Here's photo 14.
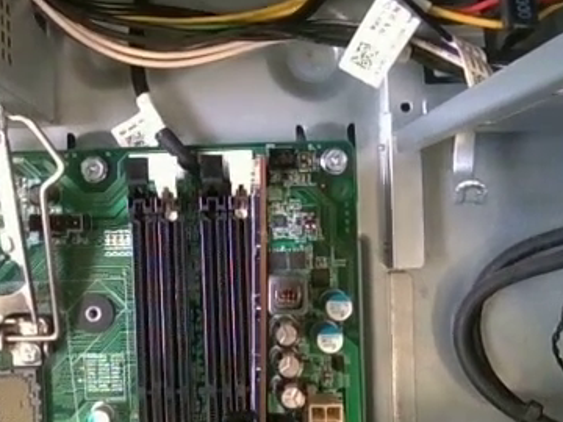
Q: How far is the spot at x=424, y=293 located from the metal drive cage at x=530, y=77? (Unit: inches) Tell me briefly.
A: Roughly 4.2 in.
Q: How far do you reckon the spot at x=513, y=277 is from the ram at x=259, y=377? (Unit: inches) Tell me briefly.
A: Just about 3.4 in.
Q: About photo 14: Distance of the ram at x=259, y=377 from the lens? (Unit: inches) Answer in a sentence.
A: I'd say 6.8 in.
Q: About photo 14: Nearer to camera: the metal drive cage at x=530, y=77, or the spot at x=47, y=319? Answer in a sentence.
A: The metal drive cage at x=530, y=77 sits closer.
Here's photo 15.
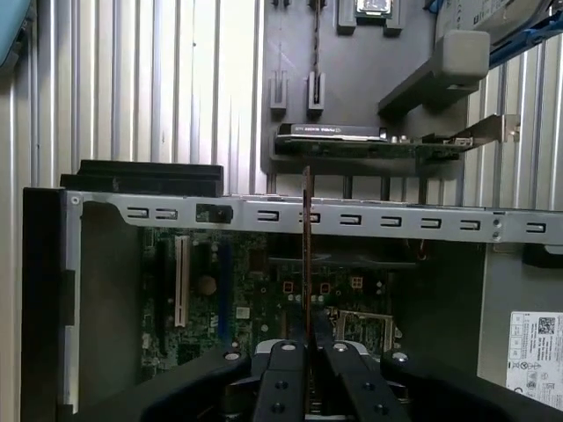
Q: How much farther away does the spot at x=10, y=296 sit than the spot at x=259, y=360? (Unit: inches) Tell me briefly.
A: Looks like 9.0 in.
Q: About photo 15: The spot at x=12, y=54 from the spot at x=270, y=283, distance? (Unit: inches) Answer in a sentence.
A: The distance is about 12.5 in.
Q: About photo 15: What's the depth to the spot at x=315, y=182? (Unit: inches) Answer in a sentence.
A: The camera is 13.8 in from the spot at x=315, y=182.
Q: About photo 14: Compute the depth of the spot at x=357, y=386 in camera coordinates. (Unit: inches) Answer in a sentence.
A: It's roughly 7.5 in from the lens.
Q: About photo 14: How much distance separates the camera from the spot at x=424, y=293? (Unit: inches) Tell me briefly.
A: Approximately 8.1 in.
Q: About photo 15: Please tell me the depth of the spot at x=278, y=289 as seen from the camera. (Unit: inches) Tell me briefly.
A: Around 13.7 in.
